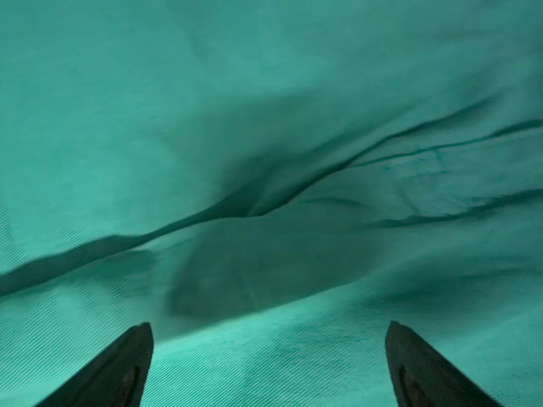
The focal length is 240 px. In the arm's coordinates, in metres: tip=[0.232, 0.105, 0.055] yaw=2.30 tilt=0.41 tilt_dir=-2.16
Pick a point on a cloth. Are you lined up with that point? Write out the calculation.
Cloth: at (347, 147)
Spot straight below the gripper: (273, 295)
Gap right in the image ≈ 0.037 m
Gap up in the image ≈ 0.073 m
Image right, in the arm's axes = (cos(yaw), sin(yaw)) = (cos(2.30), sin(2.30)) = (-0.666, 0.746)
Image up, in the arm's axes = (-sin(yaw), cos(yaw)) = (-0.746, -0.666)
Move = gap right · image right + gap up · image up = 0.037 · (-0.666, 0.746) + 0.073 · (-0.746, -0.666) = (-0.079, -0.021) m
New position = tip + move = (0.232, 0.105) + (-0.079, -0.021) = (0.153, 0.084) m
Length of the move = √((-0.079)² + (-0.021)²) = 0.082 m
Lined up (within 0.02 m)? 0.082 ≥ 0.02, so no
